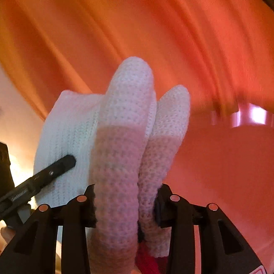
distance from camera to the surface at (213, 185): 10 in
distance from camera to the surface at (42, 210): 2 in
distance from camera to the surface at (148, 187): 3 in
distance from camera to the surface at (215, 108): 15 in
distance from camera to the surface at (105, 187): 3 in
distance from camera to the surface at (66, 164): 5 in
